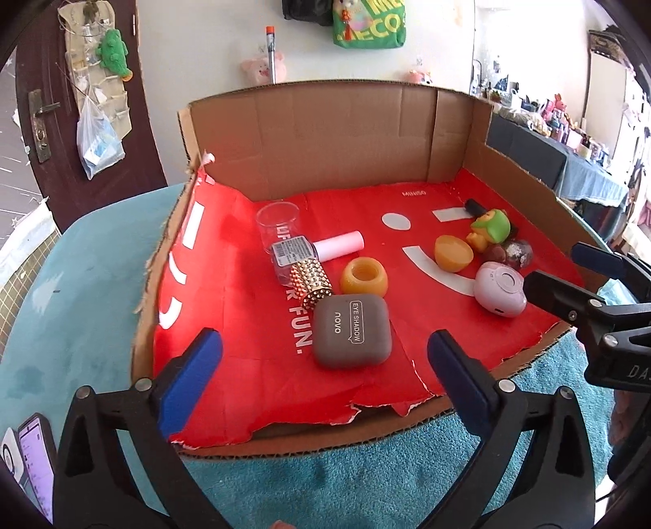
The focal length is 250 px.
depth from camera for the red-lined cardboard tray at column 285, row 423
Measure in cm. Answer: roughly 11.5 centimetres
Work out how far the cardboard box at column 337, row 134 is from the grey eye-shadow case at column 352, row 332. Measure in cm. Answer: roughly 21.5 centimetres
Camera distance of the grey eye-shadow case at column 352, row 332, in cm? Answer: roughly 14.6 centimetres
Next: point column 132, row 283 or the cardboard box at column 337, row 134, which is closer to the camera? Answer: point column 132, row 283
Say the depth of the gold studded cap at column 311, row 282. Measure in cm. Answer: roughly 16.9 centimetres
